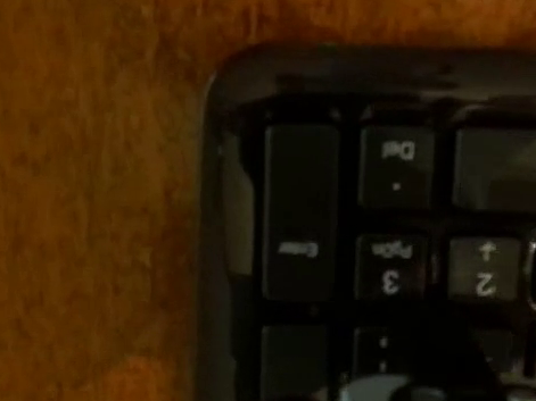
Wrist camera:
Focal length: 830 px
How wide is the key located at (481, 268), for grasping purposes, in inches? -> 0.6
